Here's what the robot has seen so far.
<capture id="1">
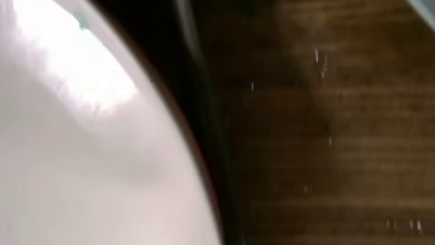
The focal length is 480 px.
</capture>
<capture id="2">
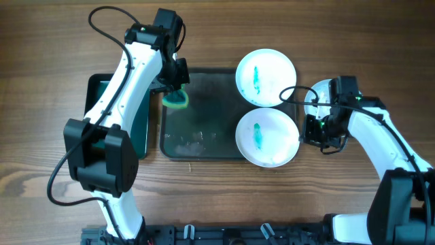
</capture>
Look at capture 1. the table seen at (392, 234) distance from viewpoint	11.9 centimetres
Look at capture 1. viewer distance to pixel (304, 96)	11.4 centimetres
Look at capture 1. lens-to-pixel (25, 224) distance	14.8 centimetres
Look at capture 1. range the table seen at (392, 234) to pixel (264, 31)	6.1 centimetres
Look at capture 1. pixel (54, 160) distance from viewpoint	13.6 centimetres
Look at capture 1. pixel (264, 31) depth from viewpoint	11.2 centimetres
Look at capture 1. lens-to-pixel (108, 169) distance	13.1 centimetres
